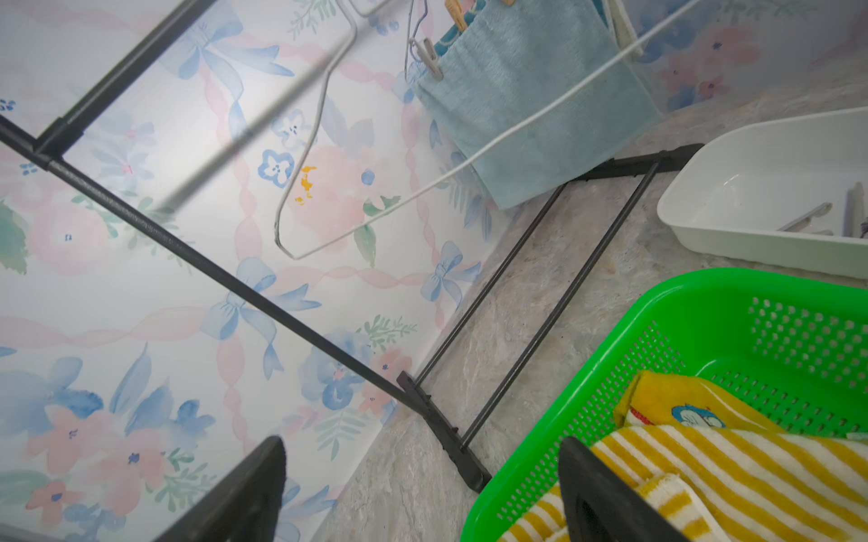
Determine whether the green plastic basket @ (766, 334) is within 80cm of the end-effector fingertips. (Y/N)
Y
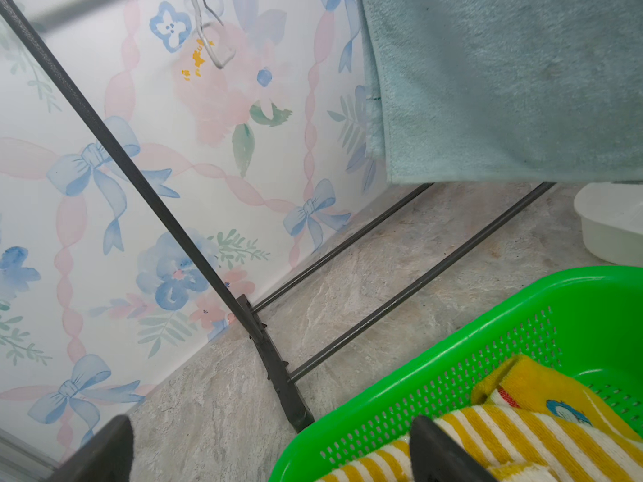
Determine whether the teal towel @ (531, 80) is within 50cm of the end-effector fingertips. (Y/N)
Y
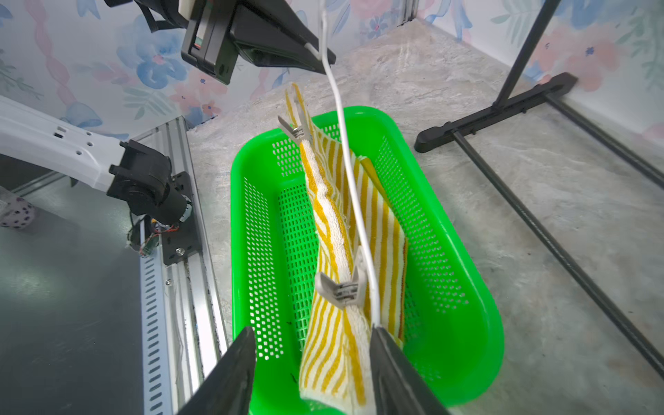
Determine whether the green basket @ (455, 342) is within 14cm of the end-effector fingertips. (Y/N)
N
